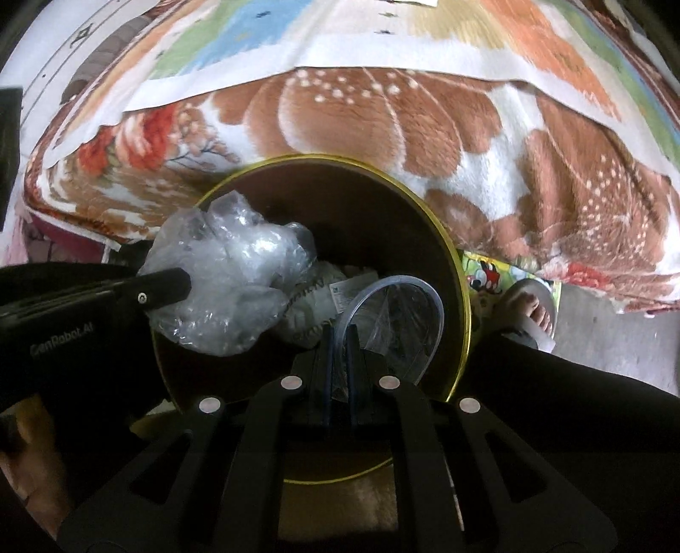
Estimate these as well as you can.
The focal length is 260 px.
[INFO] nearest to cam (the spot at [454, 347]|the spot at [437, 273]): the spot at [454, 347]
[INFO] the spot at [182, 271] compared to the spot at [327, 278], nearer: the spot at [182, 271]
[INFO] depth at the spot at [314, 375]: 8.3 cm
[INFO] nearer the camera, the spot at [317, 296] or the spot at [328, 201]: the spot at [328, 201]
